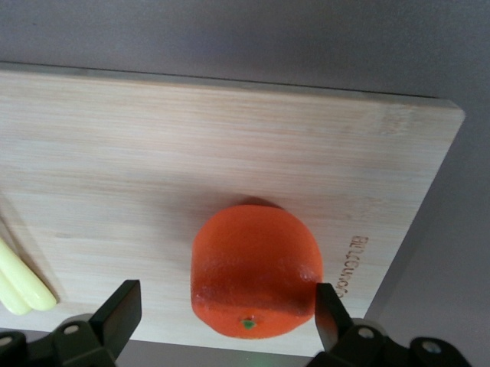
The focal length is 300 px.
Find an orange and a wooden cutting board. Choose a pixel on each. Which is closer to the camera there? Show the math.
Orange: pixel (257, 267), depth ≈ 13.8 cm
Wooden cutting board: pixel (119, 162), depth ≈ 16.5 cm
Comparison: 13.8 < 16.5
Closer to the camera: orange
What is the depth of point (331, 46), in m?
0.138
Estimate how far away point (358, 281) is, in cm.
21.1
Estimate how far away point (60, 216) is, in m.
0.191
